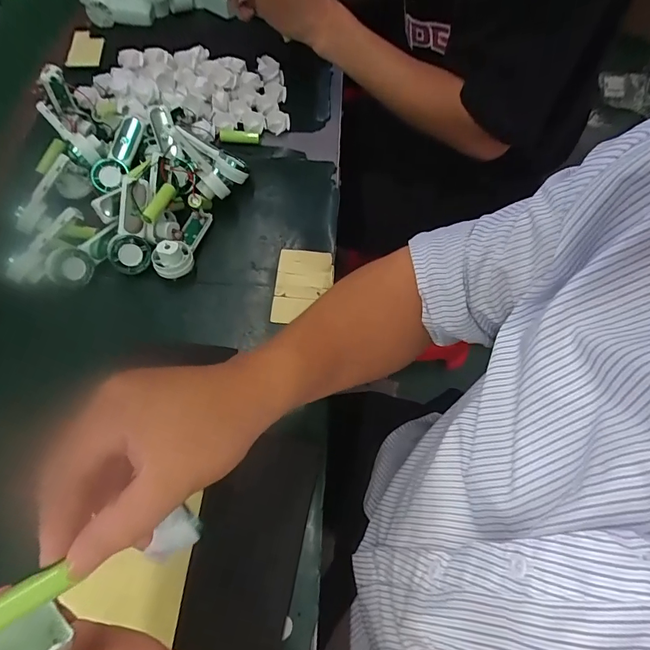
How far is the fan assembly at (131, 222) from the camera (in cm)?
42.9
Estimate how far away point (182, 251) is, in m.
0.43
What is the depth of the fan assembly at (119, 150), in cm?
47.0
